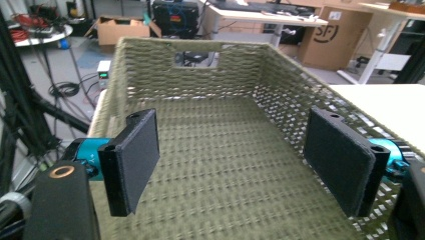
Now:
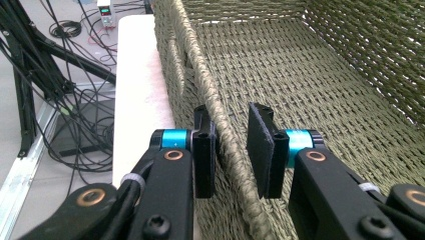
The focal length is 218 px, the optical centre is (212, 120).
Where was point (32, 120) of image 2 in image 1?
[7, 178]
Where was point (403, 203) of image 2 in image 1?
on the gripper
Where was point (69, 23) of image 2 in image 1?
[69, 84]
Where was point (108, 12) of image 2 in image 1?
[106, 76]
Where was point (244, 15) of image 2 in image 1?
[201, 93]
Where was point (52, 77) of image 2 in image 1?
[39, 134]
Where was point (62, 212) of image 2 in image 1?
on the gripper
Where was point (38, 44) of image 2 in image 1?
[33, 104]
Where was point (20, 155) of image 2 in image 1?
out of view
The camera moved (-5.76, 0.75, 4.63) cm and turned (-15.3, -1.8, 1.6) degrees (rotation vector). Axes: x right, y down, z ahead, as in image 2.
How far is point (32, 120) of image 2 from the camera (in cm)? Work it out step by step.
Same point in image 1: (7, 178)
Lens distortion: small
With the camera's turn undone = (7, 178) rotated by (15.3, 1.8, -1.6) degrees = (27, 123)
Parallax in x = 27 - 32 = -5 px, too small to triangulate
Estimated depth ~ 89.5 cm
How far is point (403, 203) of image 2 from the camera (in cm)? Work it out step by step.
Same point in image 1: it moves with the camera, so can't triangulate
Estimated depth ~ 5.5 cm
